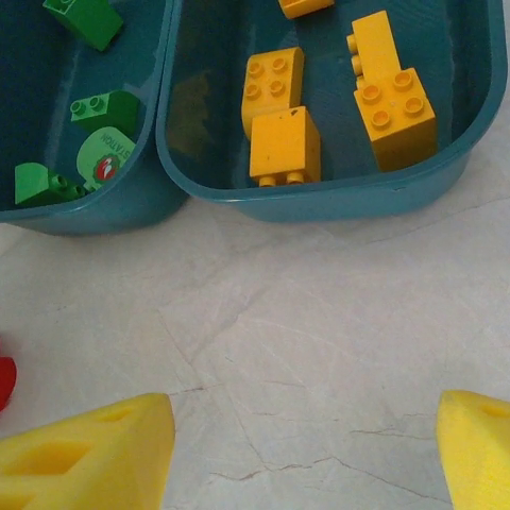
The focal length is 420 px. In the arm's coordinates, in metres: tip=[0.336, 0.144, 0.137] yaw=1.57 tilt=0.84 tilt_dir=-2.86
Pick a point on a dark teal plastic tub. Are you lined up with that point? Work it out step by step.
Dark teal plastic tub: pixel (452, 39)
Spot straight below the gripper: (379, 406)
Offset right in the picture ≈ 0.060 m
Offset up in the picture ≈ 0.203 m
Picture right, in the arm's axes = (cos(yaw), sin(yaw)) = (cos(1.57), sin(1.57)) = (0.001, 1.000)
Picture up, in the arm's axes = (-sin(yaw), cos(yaw)) = (-1.000, 0.001)
Move = offset right × picture right + offset up × picture up = 0.060 × (0.001, 1.000) + 0.203 × (-1.000, 0.001) = (-0.203, 0.060) m
New position = tip + move = (0.336, 0.144) + (-0.203, 0.060) = (0.133, 0.204) m
Length of the move = √((-0.203)² + 0.060²) = 0.212 m
Lined up (within 0.02 m)? 0.212 ≥ 0.02, so no
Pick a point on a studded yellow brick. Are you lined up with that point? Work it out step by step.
Studded yellow brick: pixel (400, 119)
Spot straight below the gripper: (379, 406)
Offset right in the picture ≈ 0.025 m
Offset up in the picture ≈ 0.130 m
Picture right, in the arm's axes = (cos(yaw), sin(yaw)) = (cos(1.57), sin(1.57)) = (0.001, 1.000)
Picture up, in the arm's axes = (-sin(yaw), cos(yaw)) = (-1.000, 0.001)
Move = offset right × picture right + offset up × picture up = 0.025 × (0.001, 1.000) + 0.130 × (-1.000, 0.001) = (-0.130, 0.025) m
New position = tip + move = (0.336, 0.144) + (-0.130, 0.025) = (0.206, 0.169) m
Length of the move = √((-0.130)² + 0.025²) = 0.132 m
Lined up (within 0.02 m)? 0.132 ≥ 0.02, so no
